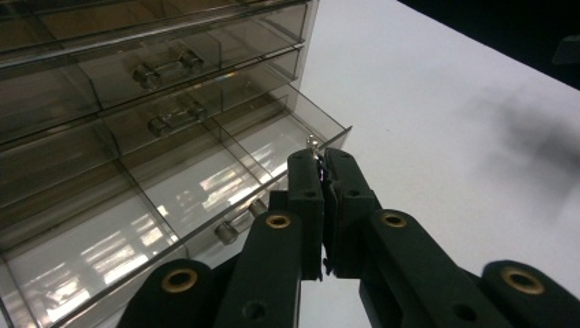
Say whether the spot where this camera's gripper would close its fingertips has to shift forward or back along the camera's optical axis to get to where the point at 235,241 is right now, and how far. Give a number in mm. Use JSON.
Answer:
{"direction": "forward", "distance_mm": 76}

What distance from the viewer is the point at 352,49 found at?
381mm

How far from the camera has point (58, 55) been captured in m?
0.120

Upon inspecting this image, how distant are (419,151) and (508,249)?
0.104m

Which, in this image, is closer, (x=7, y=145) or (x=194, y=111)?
(x=7, y=145)

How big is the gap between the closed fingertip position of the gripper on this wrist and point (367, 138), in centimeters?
17.7

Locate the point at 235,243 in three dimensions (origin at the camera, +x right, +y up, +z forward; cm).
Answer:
(-3.4, -5.1, 18.9)

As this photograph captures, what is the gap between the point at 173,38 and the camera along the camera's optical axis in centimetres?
15.0

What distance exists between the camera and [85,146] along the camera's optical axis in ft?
0.501

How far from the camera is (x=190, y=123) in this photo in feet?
0.624

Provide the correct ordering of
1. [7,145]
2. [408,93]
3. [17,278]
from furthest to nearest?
1. [408,93]
2. [17,278]
3. [7,145]

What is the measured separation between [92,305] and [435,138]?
0.976 feet

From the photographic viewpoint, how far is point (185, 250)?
16.5cm

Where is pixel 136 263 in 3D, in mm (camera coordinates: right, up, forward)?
(-90, -58, 173)

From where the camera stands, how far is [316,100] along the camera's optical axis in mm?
301

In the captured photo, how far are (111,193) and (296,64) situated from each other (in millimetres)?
161

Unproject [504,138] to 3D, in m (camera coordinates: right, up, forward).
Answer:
(0.228, 0.027, 0.314)

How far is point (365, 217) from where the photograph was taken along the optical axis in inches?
3.04

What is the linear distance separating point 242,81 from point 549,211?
282 millimetres

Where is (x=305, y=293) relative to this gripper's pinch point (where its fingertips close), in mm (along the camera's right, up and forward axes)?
(0, -70, 64)

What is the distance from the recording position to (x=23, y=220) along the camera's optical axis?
0.156 metres

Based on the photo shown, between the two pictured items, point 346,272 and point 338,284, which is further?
point 338,284

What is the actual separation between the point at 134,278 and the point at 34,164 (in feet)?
0.236

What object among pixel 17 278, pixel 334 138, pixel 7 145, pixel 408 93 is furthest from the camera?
pixel 408 93

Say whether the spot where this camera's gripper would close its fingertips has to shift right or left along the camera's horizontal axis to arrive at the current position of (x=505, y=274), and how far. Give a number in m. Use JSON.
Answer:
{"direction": "right", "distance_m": 0.033}

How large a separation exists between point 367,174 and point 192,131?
0.142 meters

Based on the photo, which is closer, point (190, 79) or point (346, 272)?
point (346, 272)
